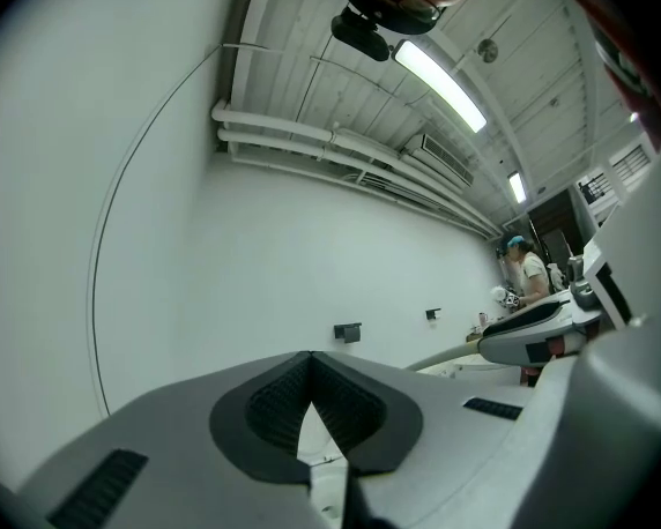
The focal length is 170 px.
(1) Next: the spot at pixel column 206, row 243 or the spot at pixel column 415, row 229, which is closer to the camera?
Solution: spot at pixel column 206, row 243
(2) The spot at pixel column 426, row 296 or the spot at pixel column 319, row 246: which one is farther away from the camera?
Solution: spot at pixel column 426, row 296
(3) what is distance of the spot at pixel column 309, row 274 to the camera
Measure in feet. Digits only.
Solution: 4.2
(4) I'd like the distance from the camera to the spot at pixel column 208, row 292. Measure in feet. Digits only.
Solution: 3.0
